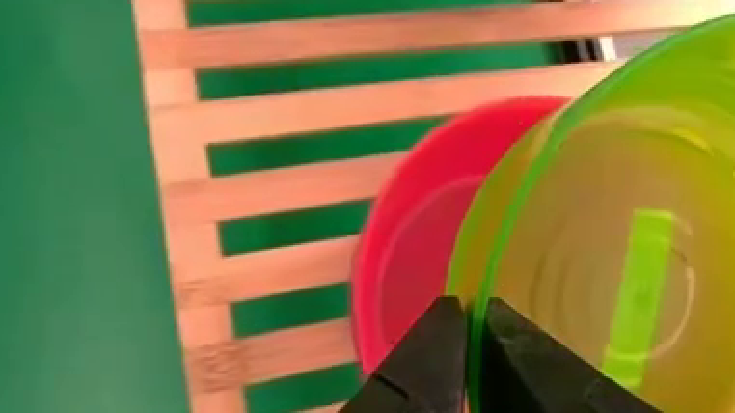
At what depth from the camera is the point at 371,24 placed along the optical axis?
0.761 ft

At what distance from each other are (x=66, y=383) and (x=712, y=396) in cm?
24.1

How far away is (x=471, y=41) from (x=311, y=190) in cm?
8.2

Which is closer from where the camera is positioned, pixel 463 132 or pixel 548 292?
pixel 548 292

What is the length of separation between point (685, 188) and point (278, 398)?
14.0cm

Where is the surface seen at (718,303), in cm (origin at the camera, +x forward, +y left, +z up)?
(14.5, -8.5, -2.4)

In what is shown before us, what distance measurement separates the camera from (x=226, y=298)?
20.0 cm

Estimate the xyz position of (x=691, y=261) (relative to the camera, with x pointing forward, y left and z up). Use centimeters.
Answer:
(14.3, -7.7, -1.3)

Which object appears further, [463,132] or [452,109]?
[452,109]

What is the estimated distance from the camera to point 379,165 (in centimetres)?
21.9

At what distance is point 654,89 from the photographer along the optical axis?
0.422 feet

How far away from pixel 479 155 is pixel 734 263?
2.71 inches

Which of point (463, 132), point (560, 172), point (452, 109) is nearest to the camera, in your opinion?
point (560, 172)

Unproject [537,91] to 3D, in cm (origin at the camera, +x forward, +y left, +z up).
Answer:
(23.3, -6.4, 4.3)

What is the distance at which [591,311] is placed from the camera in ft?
0.46

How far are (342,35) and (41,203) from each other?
15.1 cm

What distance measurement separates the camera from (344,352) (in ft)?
0.67

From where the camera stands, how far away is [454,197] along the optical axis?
166mm

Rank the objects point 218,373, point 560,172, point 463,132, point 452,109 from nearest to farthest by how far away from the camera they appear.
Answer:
point 560,172
point 463,132
point 218,373
point 452,109

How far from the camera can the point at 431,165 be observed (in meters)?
0.16

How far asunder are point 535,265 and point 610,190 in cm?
2.5

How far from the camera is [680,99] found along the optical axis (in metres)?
0.13

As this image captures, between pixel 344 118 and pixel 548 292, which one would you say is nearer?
pixel 548 292
